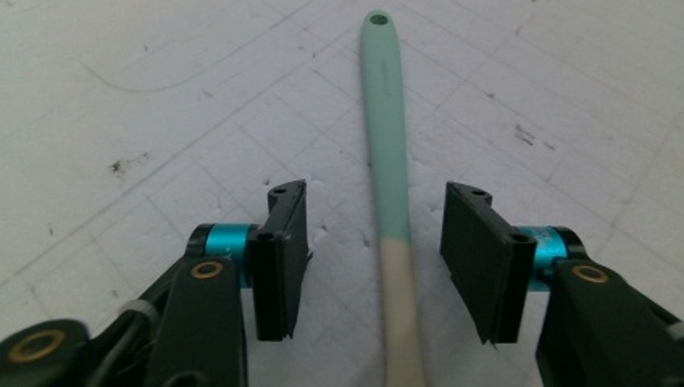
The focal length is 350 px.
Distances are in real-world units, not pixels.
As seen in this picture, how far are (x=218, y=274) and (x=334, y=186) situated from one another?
62mm

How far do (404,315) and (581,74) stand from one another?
128mm

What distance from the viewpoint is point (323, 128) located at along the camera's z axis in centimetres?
13.3

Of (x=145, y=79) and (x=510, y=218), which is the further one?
(x=145, y=79)

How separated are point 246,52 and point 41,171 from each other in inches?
3.46

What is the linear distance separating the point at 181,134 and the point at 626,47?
19.3 centimetres

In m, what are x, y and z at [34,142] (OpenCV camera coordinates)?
(-0.113, -0.019, 0.128)

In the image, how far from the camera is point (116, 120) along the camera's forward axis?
5.23 inches

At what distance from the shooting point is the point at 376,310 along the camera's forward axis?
0.339 feet

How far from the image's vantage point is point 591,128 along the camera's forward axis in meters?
0.135

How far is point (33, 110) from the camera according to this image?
134 millimetres

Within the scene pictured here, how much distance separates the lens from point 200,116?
0.439ft

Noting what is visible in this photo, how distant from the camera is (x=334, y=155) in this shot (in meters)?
0.127

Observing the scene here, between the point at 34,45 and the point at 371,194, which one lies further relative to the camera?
the point at 34,45

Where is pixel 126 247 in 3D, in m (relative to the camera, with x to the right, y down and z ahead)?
(-0.069, 0.017, 0.111)

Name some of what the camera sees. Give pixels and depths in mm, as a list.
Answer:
- brush (391, 186): 118 mm

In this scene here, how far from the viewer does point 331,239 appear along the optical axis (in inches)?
4.45
